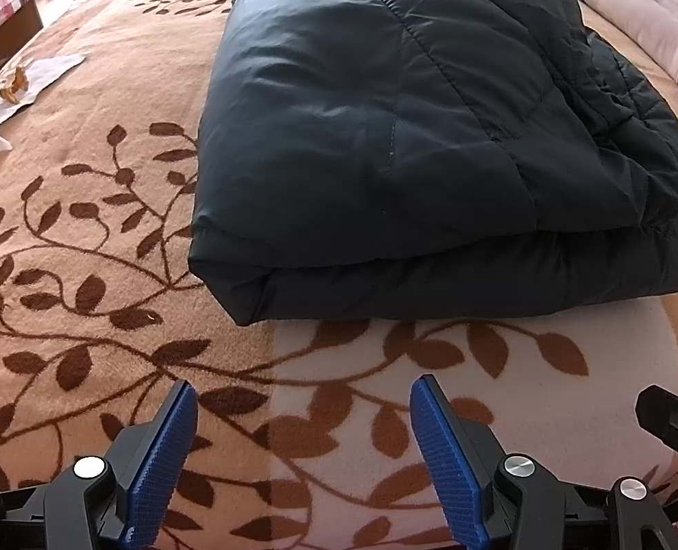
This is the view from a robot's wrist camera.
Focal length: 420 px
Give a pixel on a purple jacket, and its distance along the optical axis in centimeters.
I don't see any purple jacket in this image.
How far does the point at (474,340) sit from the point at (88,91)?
Close to 42 centimetres.
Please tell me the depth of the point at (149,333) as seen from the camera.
It's about 20 centimetres away.
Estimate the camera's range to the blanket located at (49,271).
22 centimetres from the camera.
